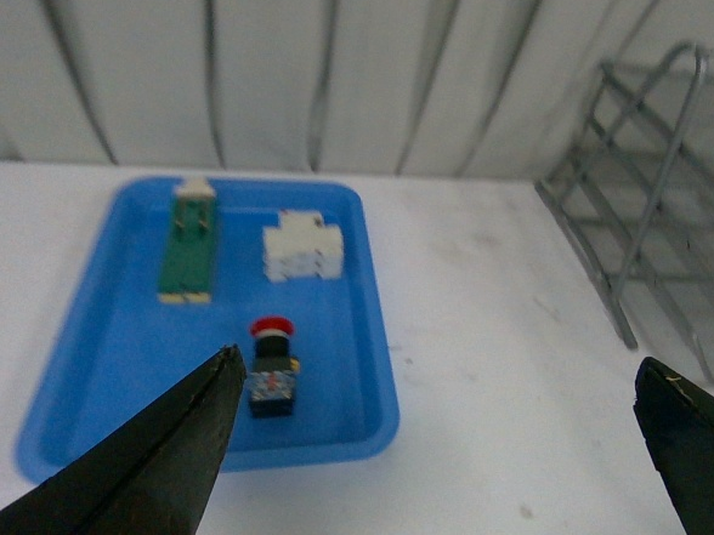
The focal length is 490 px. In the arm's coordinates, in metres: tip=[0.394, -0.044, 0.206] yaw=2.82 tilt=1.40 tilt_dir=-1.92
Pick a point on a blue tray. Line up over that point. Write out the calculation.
Blue tray: pixel (85, 366)
Spot straight below the gripper: below the image
Error right in the image ≈ -0.209 m
Error up in the image ≈ 0.173 m
Image right, in the arm's axes = (cos(yaw), sin(yaw)) = (cos(2.82), sin(2.82)) = (-0.949, 0.316)
Image up, in the arm's axes = (-sin(yaw), cos(yaw)) = (-0.316, -0.949)
Move = error right × image right + error up × image up = -0.209 × (-0.949, 0.316) + 0.173 × (-0.316, -0.949) = (0.144, -0.230) m
New position = tip + move = (0.394, -0.044) + (0.144, -0.230) = (0.538, -0.274) m
Length of the move = √(0.144² + (-0.230)²) = 0.271 m
Lined up already (within 0.02 m)? 0.271 ≥ 0.02, so no
